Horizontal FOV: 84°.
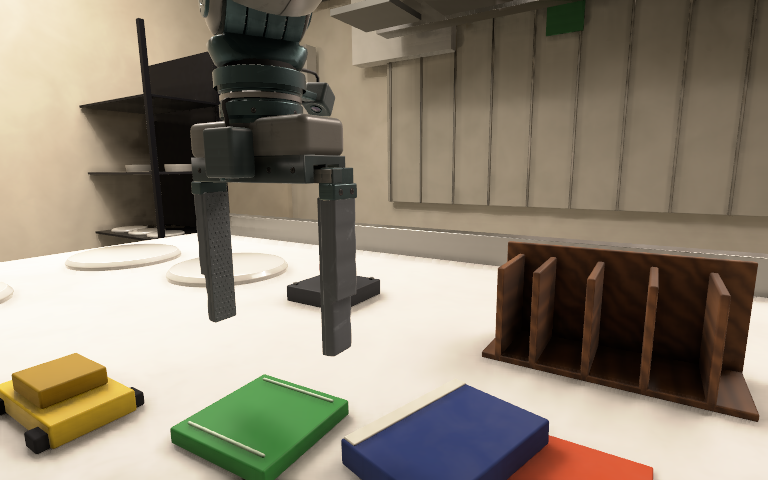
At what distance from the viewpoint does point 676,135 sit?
8.364 ft

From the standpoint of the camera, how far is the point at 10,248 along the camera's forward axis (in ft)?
8.301

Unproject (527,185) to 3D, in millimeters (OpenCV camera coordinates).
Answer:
(1032, -392, 3056)

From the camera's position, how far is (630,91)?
2651mm

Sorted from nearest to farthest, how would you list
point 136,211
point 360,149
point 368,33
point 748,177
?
point 748,177 < point 136,211 < point 368,33 < point 360,149

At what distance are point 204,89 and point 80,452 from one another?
2.858 metres

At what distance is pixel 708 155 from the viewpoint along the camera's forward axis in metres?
2.493

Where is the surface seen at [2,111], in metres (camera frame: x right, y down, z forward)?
(-2.198, -0.740, 2.448)

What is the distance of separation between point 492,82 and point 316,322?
2886mm

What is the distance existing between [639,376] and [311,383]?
0.352 m

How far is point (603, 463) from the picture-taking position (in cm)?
33.0

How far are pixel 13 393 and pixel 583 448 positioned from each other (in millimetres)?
521

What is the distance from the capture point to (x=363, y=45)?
3.510m

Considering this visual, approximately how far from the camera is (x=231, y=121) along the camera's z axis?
31.6 centimetres

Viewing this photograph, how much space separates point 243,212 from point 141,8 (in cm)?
172.4

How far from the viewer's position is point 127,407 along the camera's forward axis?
1.331 ft

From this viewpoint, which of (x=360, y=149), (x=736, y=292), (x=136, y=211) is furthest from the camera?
(x=360, y=149)

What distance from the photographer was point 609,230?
291.0 cm

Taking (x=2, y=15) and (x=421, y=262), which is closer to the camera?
(x=421, y=262)

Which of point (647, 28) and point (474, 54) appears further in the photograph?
point (474, 54)

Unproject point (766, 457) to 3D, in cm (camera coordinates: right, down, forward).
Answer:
(30.5, 17.4, 33.9)

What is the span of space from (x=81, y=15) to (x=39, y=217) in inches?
52.12

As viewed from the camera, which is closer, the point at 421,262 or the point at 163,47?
the point at 421,262
